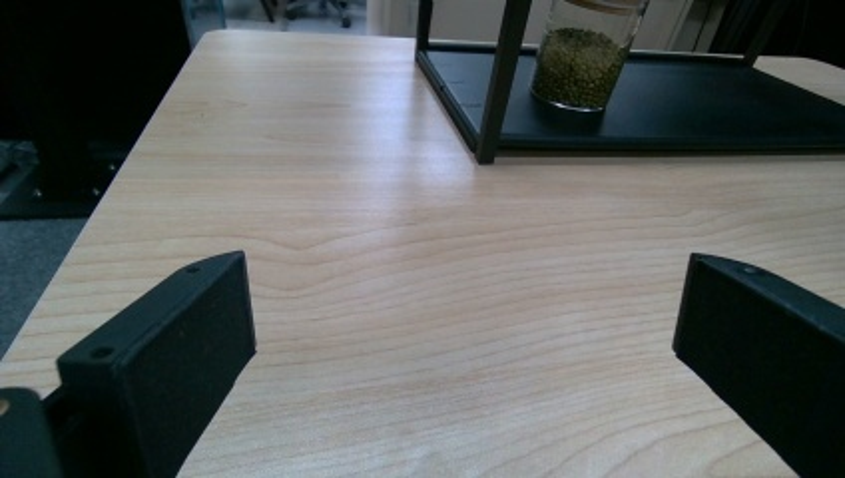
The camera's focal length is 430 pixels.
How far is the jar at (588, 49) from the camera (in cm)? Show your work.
Actual size ≈ 6.1 cm
Endpoints: (544, 37), (624, 60)
Apparent size = √((624 − 544)² + (60 − 37)²) = 83 px
Distance = focal length × actual size ÷ apparent size = 430 × 6.1 ÷ 83 = 31.6 cm
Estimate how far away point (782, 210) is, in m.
0.26
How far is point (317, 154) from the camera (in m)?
0.26
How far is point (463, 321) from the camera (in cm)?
16.8
